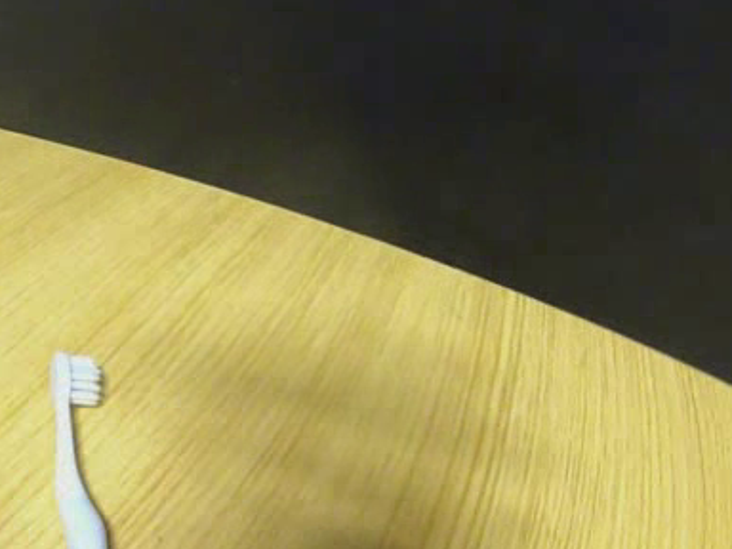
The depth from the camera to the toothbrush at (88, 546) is 13.9cm.
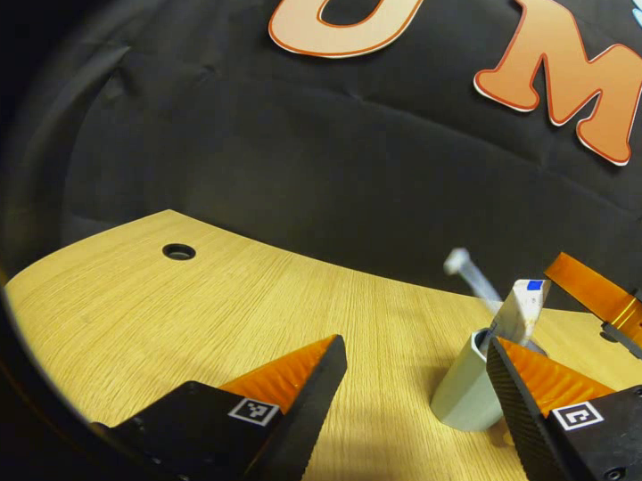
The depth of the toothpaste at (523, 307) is 16.9cm.
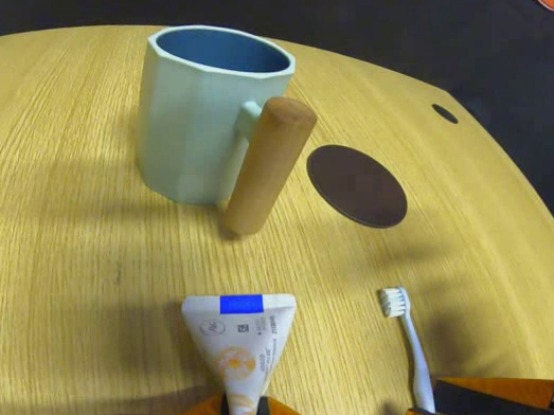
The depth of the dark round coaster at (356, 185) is 28.0cm.
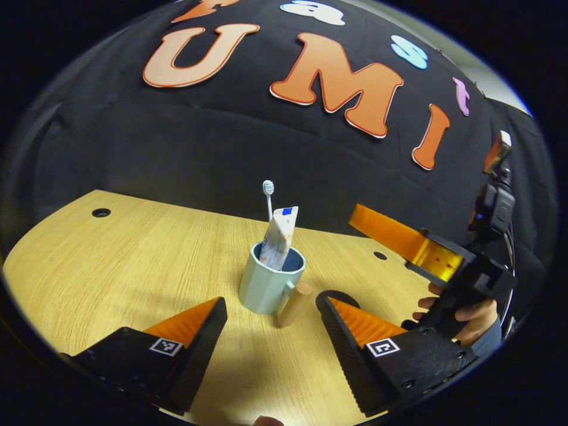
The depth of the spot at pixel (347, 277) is 42.8cm.
